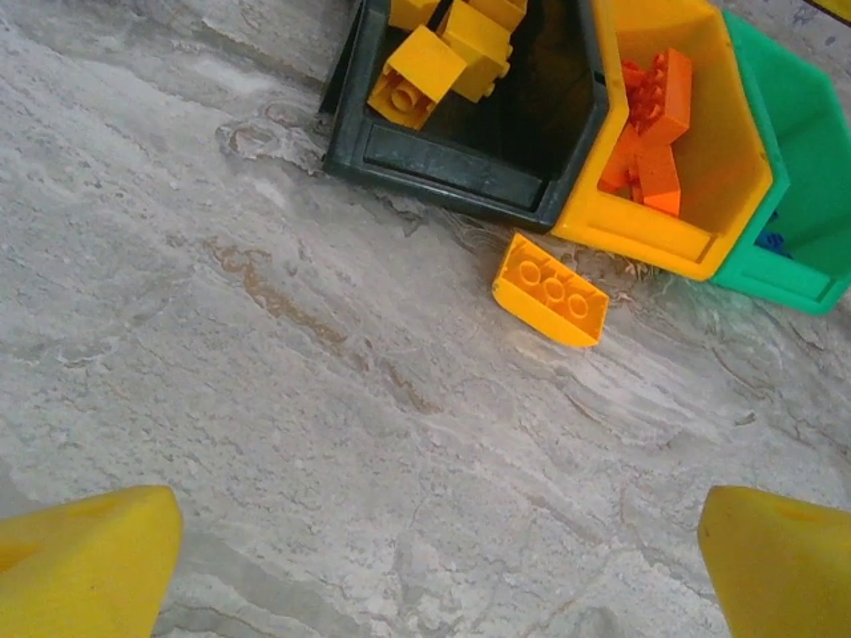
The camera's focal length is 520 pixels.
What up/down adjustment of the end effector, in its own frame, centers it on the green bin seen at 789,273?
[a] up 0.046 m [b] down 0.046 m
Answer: b
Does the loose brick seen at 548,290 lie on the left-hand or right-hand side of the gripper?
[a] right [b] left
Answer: a
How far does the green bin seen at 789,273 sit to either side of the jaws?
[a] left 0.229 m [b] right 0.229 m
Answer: b
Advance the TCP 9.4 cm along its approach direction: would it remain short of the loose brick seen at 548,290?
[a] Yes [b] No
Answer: a
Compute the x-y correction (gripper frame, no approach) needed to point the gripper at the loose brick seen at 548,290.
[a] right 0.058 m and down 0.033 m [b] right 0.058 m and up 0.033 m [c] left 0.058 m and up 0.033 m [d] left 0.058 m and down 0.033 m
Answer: a
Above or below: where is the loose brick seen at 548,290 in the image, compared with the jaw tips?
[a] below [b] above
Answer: b
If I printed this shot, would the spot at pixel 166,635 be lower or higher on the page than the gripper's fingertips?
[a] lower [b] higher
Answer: a
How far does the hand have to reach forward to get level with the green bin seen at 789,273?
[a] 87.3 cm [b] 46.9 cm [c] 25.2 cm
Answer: c
